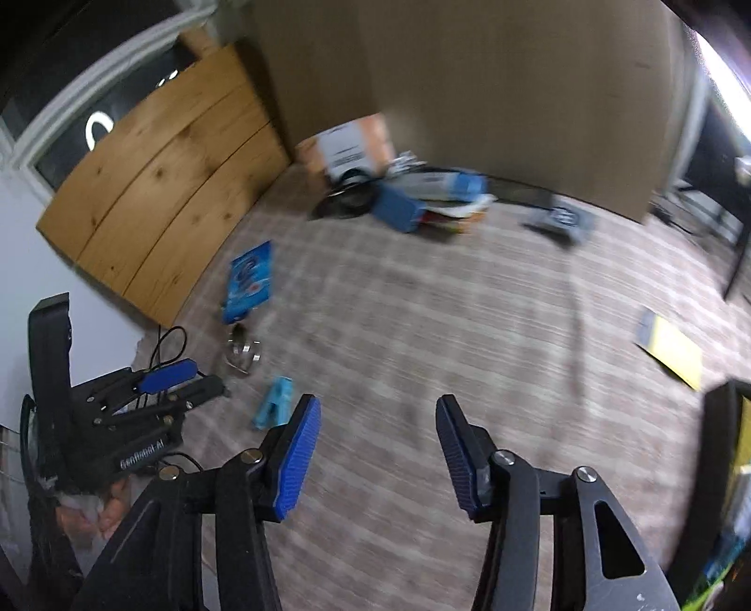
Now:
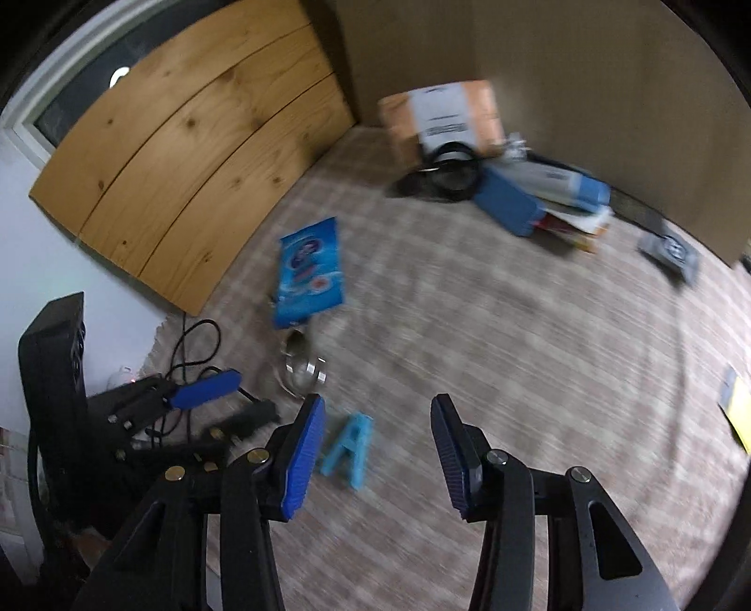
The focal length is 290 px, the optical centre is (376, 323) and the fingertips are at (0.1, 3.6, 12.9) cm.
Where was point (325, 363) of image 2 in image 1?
[259, 345]
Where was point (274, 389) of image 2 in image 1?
[226, 371]
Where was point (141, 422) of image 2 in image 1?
[114, 404]
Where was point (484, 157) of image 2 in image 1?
[377, 177]
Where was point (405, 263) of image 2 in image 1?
[318, 266]
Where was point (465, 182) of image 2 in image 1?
[365, 198]
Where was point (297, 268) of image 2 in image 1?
[241, 280]
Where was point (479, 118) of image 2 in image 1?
[373, 145]
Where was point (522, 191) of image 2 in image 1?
[406, 197]
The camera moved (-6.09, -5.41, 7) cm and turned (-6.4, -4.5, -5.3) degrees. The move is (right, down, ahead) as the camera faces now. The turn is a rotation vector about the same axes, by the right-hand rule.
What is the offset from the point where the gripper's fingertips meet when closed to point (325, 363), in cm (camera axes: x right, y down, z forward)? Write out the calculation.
Match in image 1: (259, 345)
Lens distortion: small
Without the rotation = (259, 345) rotated by (6.4, 4.5, 5.3) degrees = (285, 303)
Shift in y = 303 - 363 = -60 px
Pixels from centre = 303 - 323 = -20 px
Depth = (focal length * move down - pixels from centre * move ahead) / shift = (290 * (-5.41) - (-20) * 7) / (-60) = (-1568.9 - (-140)) / (-60) = -1428.9 / (-60) = 23.8 cm
Right of the camera = (x - centre x) * depth / focal length = (325 - 376) * 23.8 / 290 = -4.2 cm
Down from the camera = (y - centre y) * depth / focal length = (363 - 323) * 23.8 / 290 = 3.3 cm
From the fingertips = (right, down, depth) - fingertips = (-4.2, 3.3, 23.8) - (0.1, 3.6, 12.9) = (-4.3, -0.3, 10.9) cm
Between the fingers? no
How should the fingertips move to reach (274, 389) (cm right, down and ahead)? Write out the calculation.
Match in image 1: (226, 371)
Lens distortion: large, but it mostly cancels out here
Without the rotation = (226, 371) rotated by (6.4, 4.5, 5.3) degrees = (253, 325)
Shift in y = 325 - 389 = -64 px
Pixels from centre = 325 - 323 = 2 px
Depth = (focal length * move down - pixels from centre * move ahead) / shift = (290 * (-5.41) - 2 * 7) / (-64) = (-1568.9 - 14) / (-64) = -1582.9 / (-64) = 24.7 cm
Right of the camera ≈ -9.2 cm
Down from the camera ≈ 6.0 cm
From the fingertips = (right, down, depth) - fingertips = (-9.2, 6.0, 24.7) - (0.1, 3.6, 12.9) = (-9.3, 2.4, 11.8) cm
Between the fingers? no
